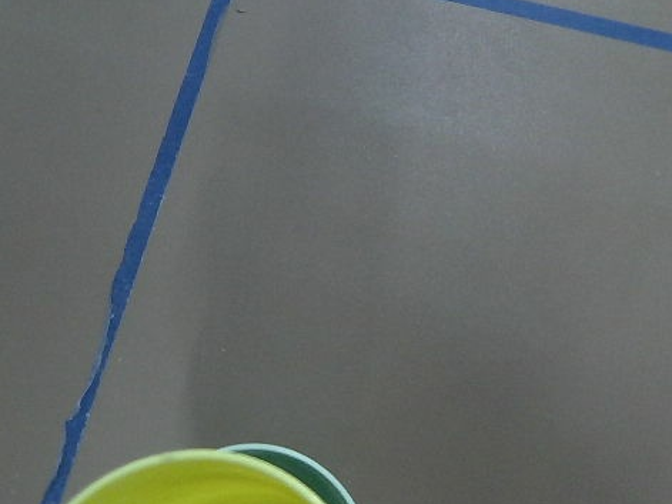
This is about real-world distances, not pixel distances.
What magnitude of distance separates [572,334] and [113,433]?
0.217 m

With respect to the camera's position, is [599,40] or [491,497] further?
[599,40]

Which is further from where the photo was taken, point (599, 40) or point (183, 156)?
point (599, 40)

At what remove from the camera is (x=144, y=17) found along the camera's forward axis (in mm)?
342

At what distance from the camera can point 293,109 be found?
334 mm

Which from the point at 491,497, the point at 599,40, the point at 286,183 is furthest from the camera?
the point at 599,40

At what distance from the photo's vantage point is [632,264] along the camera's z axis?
1.059 feet

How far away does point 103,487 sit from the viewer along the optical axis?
17.7 centimetres

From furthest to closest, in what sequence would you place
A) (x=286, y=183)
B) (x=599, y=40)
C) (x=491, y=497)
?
(x=599, y=40)
(x=286, y=183)
(x=491, y=497)

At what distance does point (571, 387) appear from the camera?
0.309 m

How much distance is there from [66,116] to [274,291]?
13.9 centimetres

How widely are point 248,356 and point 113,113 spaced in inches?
5.55

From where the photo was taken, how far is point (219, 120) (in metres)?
0.331

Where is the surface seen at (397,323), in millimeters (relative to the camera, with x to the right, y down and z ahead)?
(29, 34, 313)

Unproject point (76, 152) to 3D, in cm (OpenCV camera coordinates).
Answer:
(-13.0, -5.0, 32.5)

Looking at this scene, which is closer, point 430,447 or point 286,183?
point 430,447

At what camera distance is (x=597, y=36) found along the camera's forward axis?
0.348 meters

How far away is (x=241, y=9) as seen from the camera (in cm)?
34.5

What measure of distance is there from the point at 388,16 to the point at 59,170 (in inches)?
7.33

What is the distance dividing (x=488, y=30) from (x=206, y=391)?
23.1cm

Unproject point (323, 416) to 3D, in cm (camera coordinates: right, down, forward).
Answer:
(-0.6, 7.5, 30.2)

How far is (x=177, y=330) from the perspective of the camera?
1.010ft

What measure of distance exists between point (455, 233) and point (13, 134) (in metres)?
0.226
